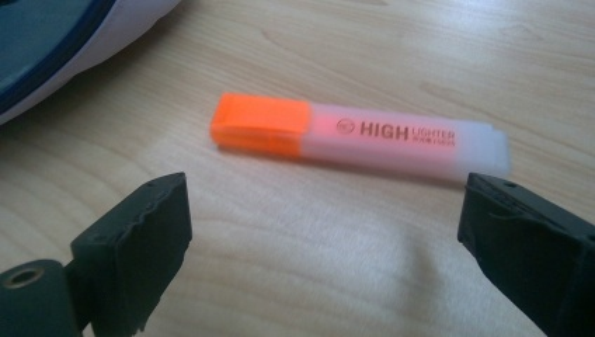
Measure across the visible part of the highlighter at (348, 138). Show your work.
True span ≈ 12.1 cm
Edges: (211, 122), (509, 158)
Span in pixels = √((509 - 211)² + (158 - 122)²) = 300 px
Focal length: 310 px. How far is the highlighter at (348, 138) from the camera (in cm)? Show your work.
Depth = focal length · true span / span in pixels = 310 · 12.1 / 300 = 12.5 cm
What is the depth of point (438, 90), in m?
0.149
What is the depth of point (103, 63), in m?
0.167
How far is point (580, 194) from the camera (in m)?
0.122
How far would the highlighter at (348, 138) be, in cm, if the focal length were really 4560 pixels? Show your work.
Depth = focal length · true span / span in pixels = 4560 · 12.1 / 300 = 183.9 cm
